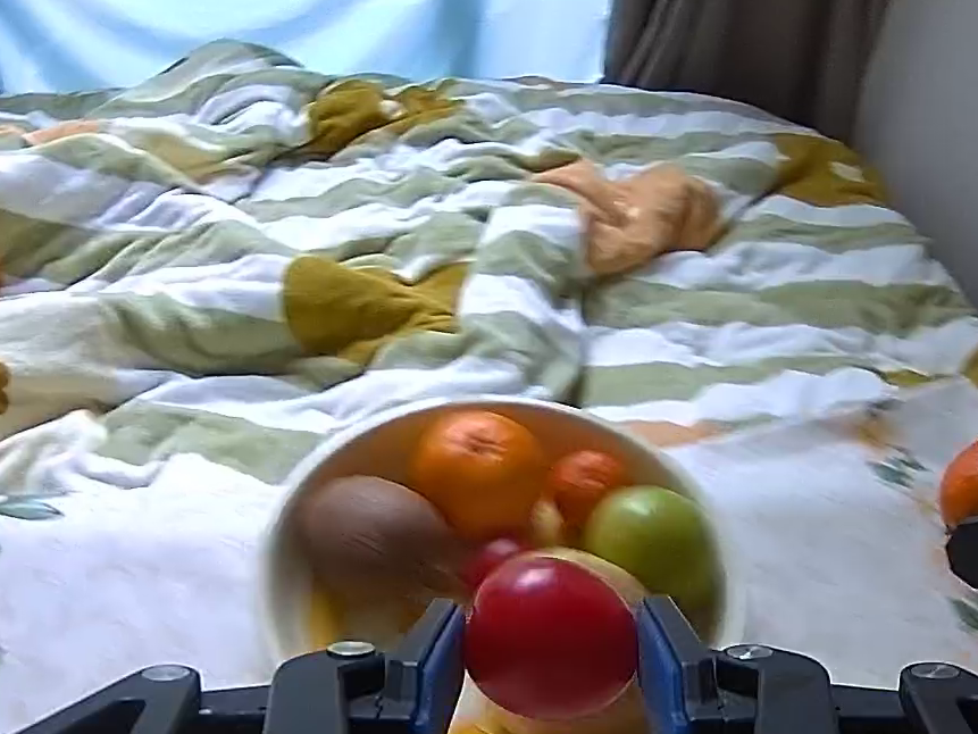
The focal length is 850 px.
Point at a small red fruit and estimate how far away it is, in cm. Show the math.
Location: (550, 635)
Opposite edges: (541, 719), (561, 559)
Size in pixels = √((561 - 541)² + (719 - 559)²) = 161 px
Actual size ≈ 2.7 cm
Distance from the camera = focal length · actual size / size in pixels = 850 · 2.7 / 161 = 14.3 cm
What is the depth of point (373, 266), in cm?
85.3
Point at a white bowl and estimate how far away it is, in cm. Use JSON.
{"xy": [379, 445], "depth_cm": 37.6}
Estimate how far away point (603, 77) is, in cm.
143.7
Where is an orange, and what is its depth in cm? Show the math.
Location: (481, 466)
Opposite edges: (415, 447), (536, 499)
Size in pixels = √((536 - 415)² + (499 - 447)²) = 132 px
Actual size ≈ 5.6 cm
Distance from the camera = focal length · actual size / size in pixels = 850 · 5.6 / 132 = 36.1 cm
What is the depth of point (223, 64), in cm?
110.6
